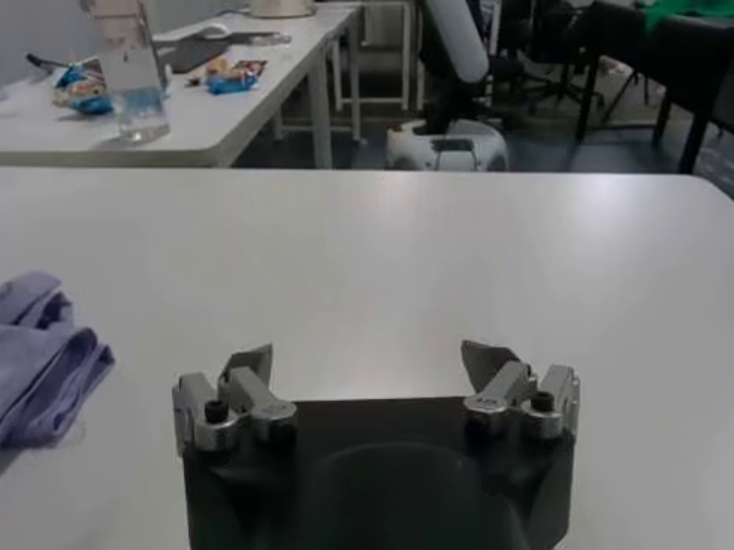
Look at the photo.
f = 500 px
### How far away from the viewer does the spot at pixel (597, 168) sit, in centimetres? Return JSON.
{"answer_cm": 262.5}

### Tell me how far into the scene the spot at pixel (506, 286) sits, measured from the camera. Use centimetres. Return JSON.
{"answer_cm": 38.3}

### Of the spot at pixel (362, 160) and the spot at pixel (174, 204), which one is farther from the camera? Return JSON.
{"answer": "spot at pixel (362, 160)"}

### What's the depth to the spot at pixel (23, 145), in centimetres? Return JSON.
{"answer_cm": 70.0}

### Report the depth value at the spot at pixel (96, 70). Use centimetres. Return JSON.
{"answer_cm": 101.0}

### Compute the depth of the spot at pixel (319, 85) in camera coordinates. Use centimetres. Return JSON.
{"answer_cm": 166.3}

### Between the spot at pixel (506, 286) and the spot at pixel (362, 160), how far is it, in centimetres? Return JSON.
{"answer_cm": 248.3}

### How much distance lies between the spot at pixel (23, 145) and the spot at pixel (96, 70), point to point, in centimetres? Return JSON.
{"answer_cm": 39.2}

